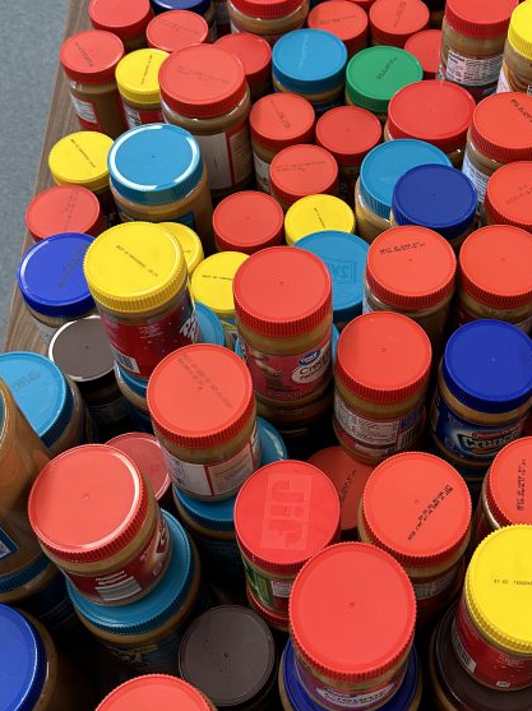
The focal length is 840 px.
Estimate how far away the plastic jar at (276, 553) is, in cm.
74.0
